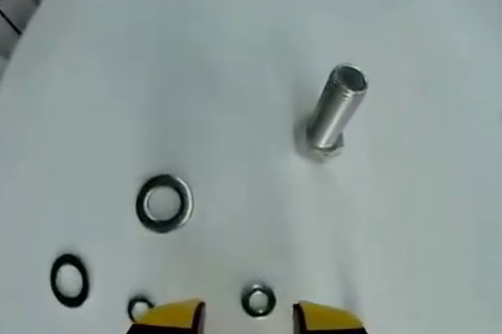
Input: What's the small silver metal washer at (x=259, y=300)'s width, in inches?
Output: 0.8 in.
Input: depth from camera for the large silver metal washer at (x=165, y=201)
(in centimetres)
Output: 15.6 cm.
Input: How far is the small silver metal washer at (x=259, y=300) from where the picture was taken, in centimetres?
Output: 13.9 cm.
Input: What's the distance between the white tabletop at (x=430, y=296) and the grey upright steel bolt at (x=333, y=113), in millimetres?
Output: 137 mm.
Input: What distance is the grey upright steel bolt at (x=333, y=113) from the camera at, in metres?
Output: 0.123 m.
